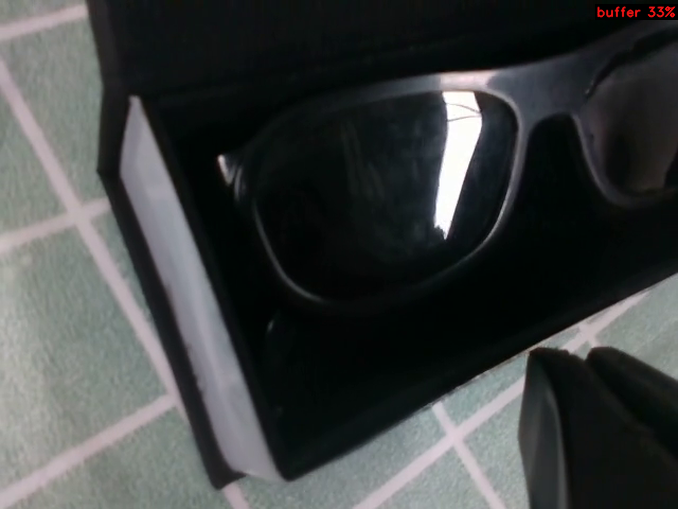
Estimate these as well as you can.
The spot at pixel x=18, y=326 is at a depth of thirteen centimetres.
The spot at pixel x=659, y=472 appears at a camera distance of seven centimetres.
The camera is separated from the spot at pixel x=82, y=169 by fourteen centimetres.
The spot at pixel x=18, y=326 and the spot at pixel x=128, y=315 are two centimetres apart.
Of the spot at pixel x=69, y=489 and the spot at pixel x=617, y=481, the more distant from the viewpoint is the spot at pixel x=69, y=489.
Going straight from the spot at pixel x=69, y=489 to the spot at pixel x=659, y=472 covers eleven centimetres.
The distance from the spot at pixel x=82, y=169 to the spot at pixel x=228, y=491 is eight centimetres.
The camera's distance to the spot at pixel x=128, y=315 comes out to fourteen centimetres.
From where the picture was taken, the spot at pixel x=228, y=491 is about fourteen centimetres away.
